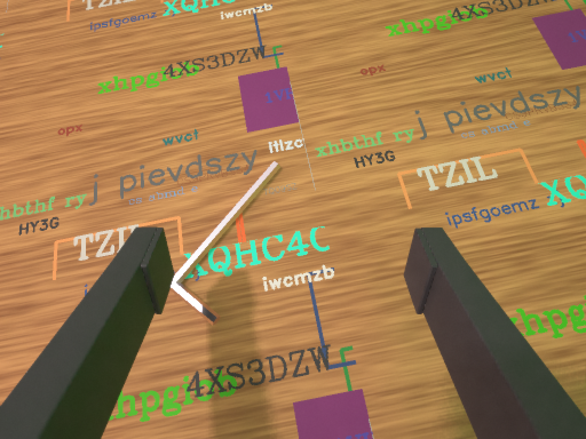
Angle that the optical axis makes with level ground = 68°
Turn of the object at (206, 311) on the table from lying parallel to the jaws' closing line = 52°
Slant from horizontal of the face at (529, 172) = 0°
